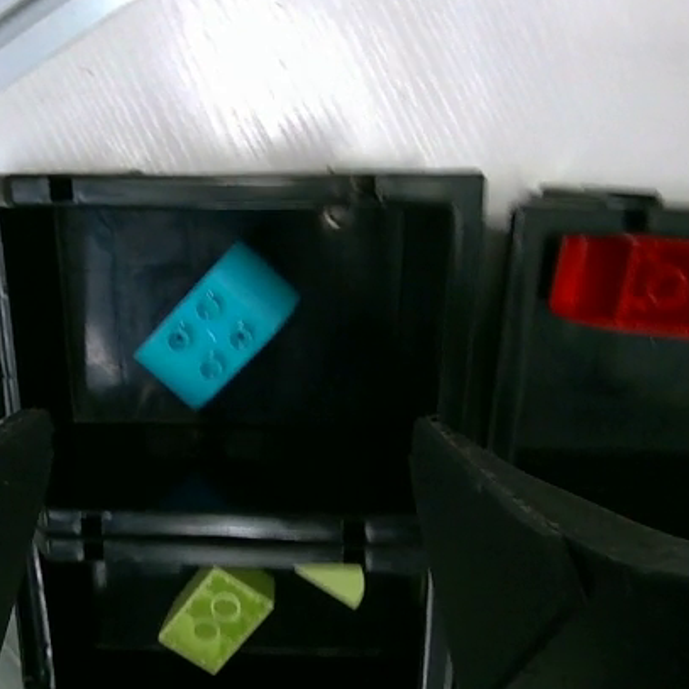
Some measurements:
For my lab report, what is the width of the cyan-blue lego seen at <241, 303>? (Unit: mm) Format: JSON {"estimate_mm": 33}
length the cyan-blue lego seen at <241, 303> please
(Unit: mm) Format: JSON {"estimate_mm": 59}
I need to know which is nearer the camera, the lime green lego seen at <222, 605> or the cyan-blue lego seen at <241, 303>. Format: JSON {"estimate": "cyan-blue lego"}
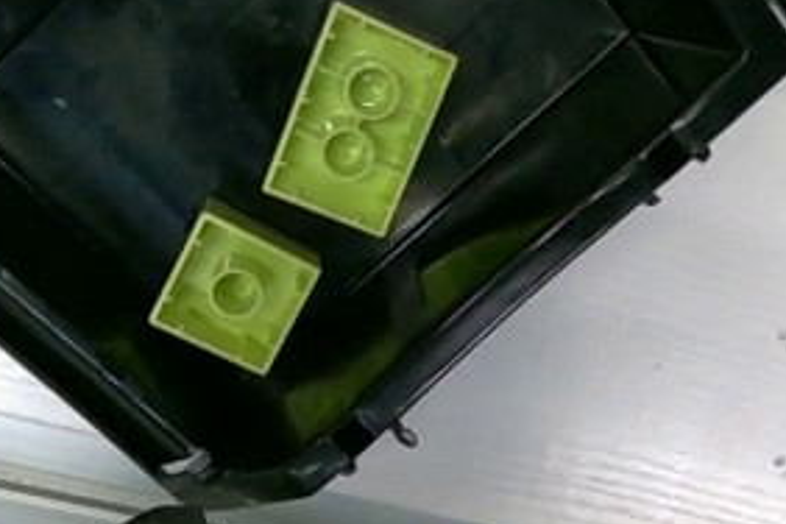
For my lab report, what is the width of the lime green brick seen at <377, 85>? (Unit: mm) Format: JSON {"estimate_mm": 31}
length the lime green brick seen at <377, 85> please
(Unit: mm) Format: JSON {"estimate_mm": 47}
